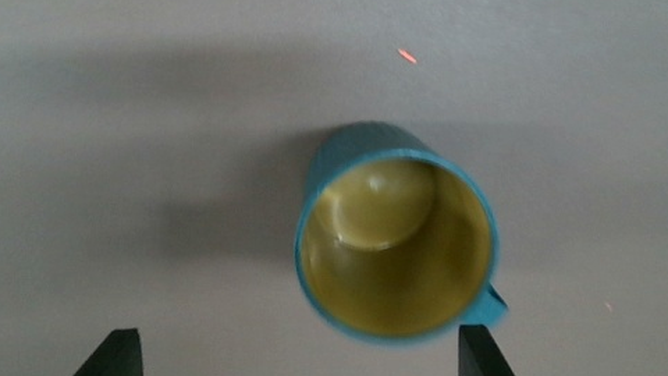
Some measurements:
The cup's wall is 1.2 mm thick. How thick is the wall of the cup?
1.2 mm

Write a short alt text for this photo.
An empty teal cup with a yellow interior on a grey surface, seen from above.

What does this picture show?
It shows a single cup on a grey surface, viewed from above with dark gripper tips at the bottom edge.

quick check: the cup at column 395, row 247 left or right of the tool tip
right

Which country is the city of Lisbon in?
Portugal

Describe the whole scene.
A blue-green cup with a yellowish inside and a small handle sits on a plain grey surface, seen from above. A small orange-red fleck lies on the surface near it, and soft shadows spread to the sides. Two dark gripper tips show at the bottom edge.

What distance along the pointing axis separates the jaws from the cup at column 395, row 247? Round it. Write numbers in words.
fourteen centimetres

